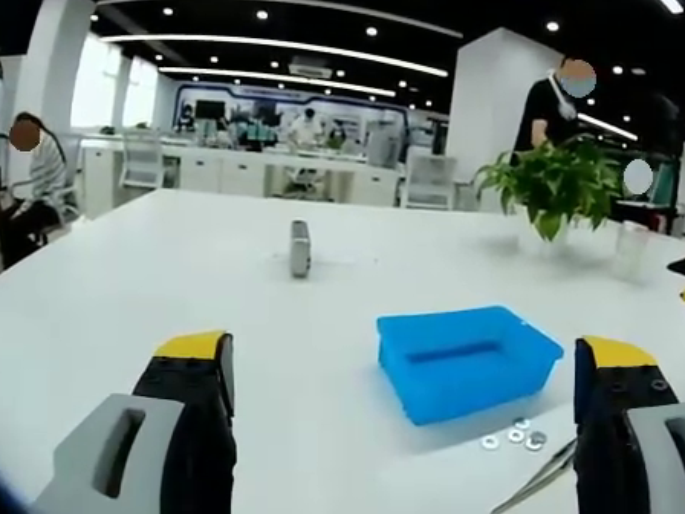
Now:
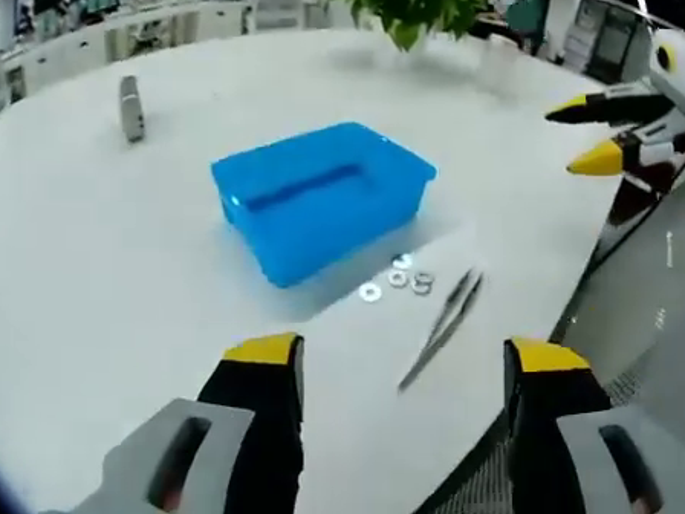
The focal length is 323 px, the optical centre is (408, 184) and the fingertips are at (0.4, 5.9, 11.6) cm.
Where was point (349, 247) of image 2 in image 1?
[481, 405]
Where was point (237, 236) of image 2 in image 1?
[385, 378]
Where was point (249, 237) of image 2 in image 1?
[398, 381]
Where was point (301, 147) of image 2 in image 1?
[455, 320]
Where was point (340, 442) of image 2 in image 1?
out of view
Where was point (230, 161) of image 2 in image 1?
[393, 319]
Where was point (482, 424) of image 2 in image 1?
out of view
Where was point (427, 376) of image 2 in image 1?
[520, 508]
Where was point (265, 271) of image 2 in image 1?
[406, 410]
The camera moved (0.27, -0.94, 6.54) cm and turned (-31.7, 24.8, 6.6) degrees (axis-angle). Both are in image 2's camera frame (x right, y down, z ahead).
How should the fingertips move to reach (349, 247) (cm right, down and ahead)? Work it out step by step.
Match in image 1: (481, 405)
Lens distortion: too large to triangulate
Depth ≈ 25.1 cm
Right of the camera ≈ -4.7 cm
Down from the camera ≈ 5.0 cm
From the fingertips = (right, down, depth) − fingertips = (-4.7, 5.0, 25.1) − (0.4, 5.9, 11.6) = (-5.1, -0.9, 13.5) cm
Would the fingertips close on that exact spot? no
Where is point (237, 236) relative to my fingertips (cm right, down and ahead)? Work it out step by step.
Match in image 1: (385, 378)
Lens distortion: too large to triangulate
Depth ≈ 24.8 cm
Right of the camera ≈ -14.6 cm
Down from the camera ≈ 4.5 cm
From the fingertips = (right, down, depth) − fingertips = (-14.6, 4.5, 24.8) − (0.4, 5.9, 11.6) = (-15.0, -1.4, 13.2) cm
Would the fingertips close on that exact spot? no
